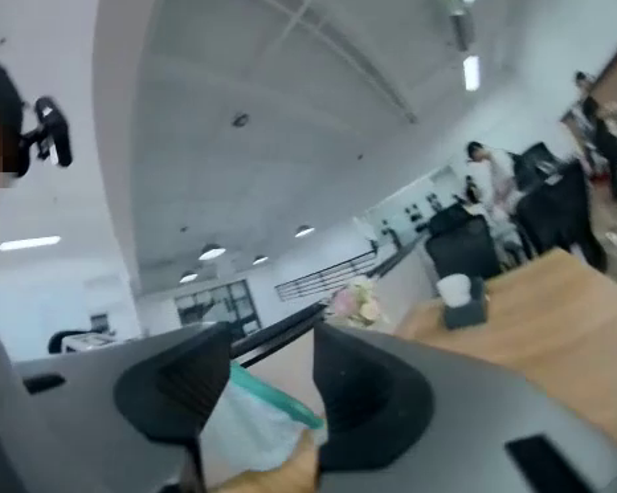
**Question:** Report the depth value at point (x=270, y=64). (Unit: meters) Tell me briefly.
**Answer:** Maybe 1.9 meters.

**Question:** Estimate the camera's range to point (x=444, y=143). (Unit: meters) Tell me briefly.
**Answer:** Somewhere near 4.2 meters.

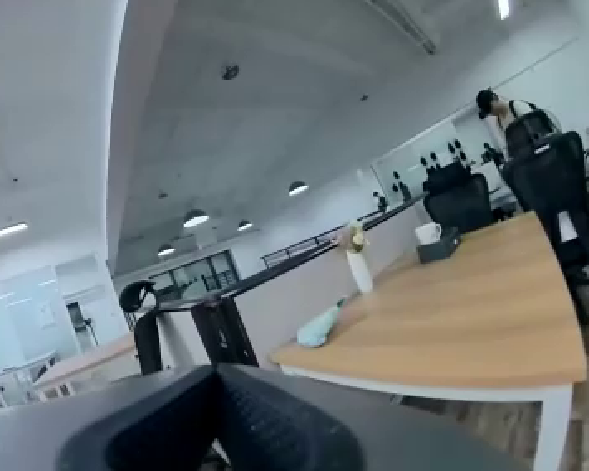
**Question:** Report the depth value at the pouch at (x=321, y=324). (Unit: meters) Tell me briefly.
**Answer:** Maybe 0.8 meters.

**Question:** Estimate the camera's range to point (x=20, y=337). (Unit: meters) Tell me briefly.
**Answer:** Somewhere near 2.6 meters.

